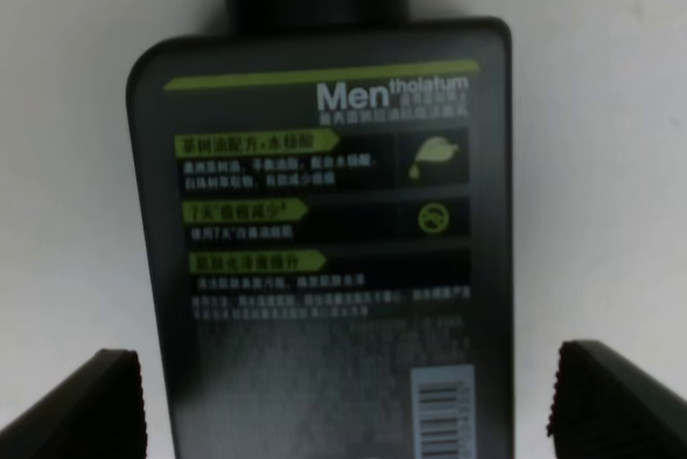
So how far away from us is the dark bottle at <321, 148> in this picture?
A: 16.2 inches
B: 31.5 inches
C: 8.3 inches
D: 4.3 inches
D
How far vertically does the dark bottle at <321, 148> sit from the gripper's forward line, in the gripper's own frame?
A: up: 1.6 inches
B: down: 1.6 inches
A
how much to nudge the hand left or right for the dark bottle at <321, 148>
left: 0.2 inches
